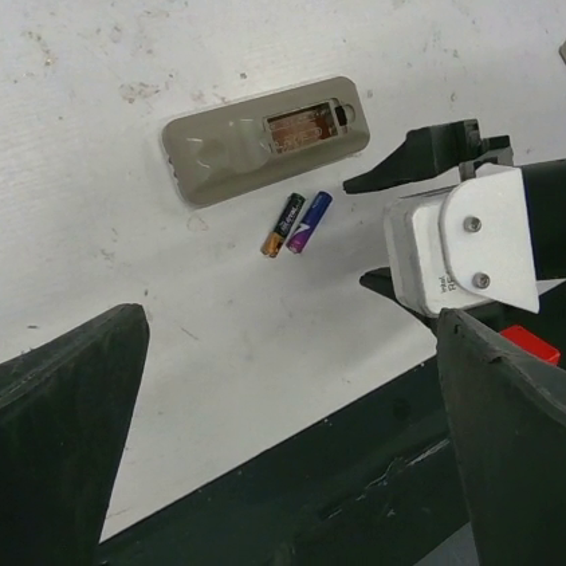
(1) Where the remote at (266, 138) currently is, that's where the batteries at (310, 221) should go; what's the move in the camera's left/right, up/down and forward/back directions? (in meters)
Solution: left 0.026 meters, up 0.047 meters and back 0.030 meters
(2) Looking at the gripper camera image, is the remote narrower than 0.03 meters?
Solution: no
